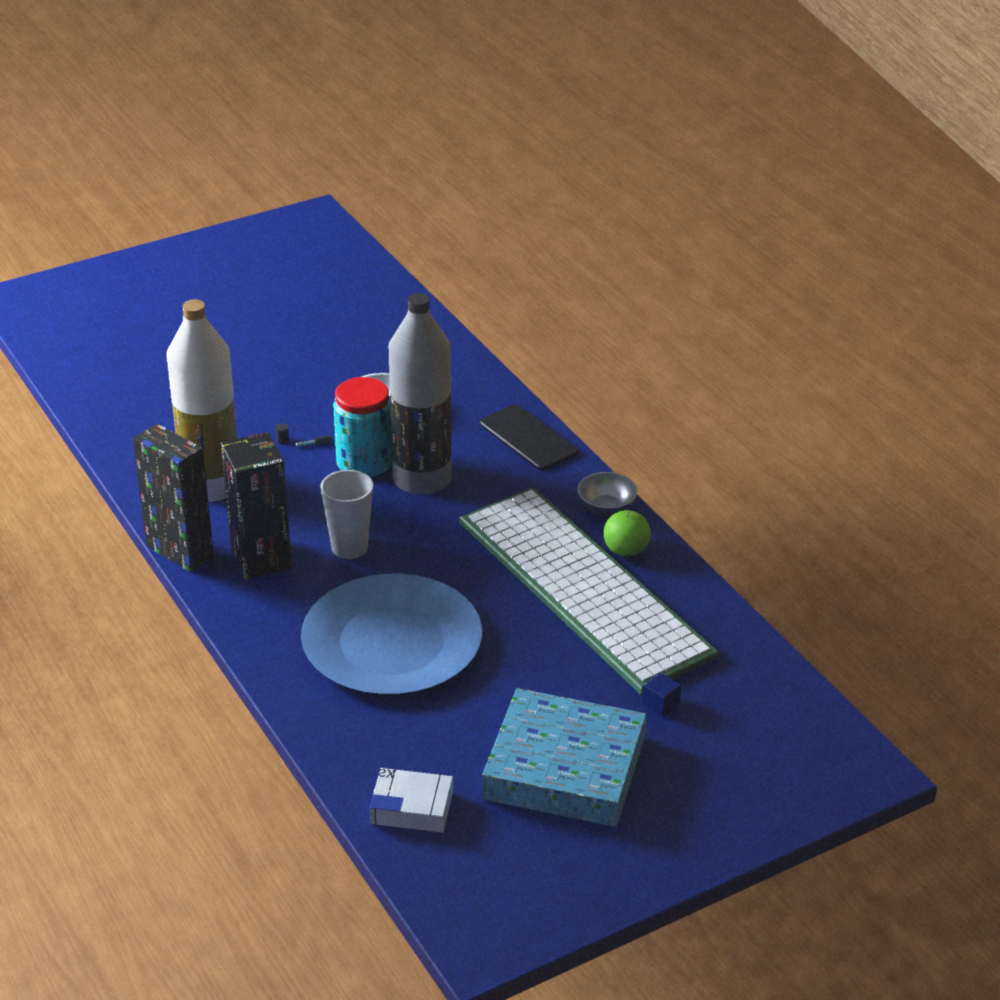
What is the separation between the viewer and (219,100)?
5752 mm

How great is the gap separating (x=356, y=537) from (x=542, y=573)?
0.266 m

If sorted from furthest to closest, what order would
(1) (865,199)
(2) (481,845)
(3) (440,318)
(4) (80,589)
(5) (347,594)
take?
1. (1) (865,199)
2. (4) (80,589)
3. (3) (440,318)
4. (5) (347,594)
5. (2) (481,845)

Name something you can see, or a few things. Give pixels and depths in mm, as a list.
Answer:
- box (564,757): 2499 mm
- jar (363,426): 2953 mm

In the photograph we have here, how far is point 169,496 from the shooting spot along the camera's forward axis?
278.0 cm

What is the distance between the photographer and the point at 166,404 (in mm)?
3164

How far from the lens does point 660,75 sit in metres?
5.898

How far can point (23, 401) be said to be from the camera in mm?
4574

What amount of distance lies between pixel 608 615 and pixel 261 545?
1.606ft

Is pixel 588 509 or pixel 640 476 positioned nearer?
pixel 588 509

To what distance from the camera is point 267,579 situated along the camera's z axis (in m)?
2.831

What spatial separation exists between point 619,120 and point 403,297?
242.2 cm

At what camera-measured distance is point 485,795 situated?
2.496 m

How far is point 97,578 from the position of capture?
4.087 metres

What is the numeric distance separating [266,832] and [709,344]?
5.902 ft

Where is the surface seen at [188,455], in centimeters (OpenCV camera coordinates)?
(-42.1, -6.0, 273.7)

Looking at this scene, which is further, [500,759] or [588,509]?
[588,509]

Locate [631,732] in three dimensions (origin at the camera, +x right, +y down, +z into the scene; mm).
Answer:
(164, 291, 2535)
